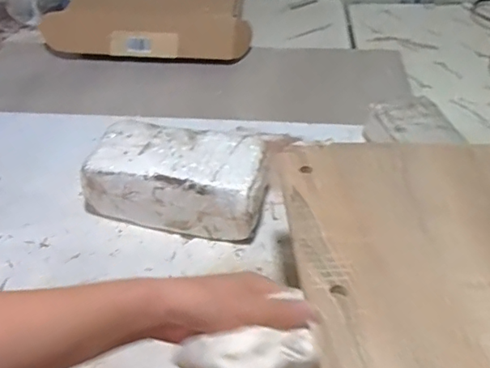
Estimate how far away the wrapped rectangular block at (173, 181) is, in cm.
69.7
